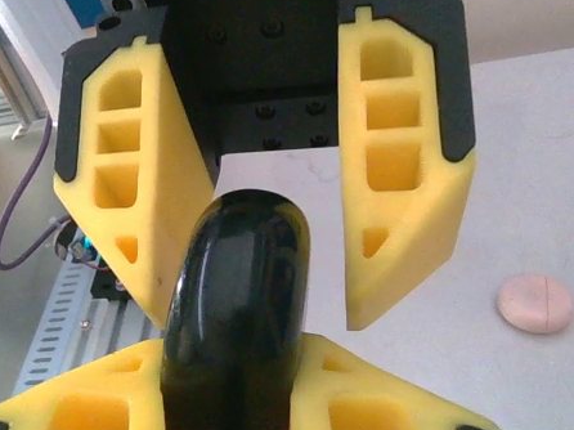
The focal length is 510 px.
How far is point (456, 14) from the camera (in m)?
0.105
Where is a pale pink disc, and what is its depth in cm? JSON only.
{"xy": [532, 301], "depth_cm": 37.4}
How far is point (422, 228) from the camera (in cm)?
9.3
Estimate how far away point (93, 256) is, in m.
0.541
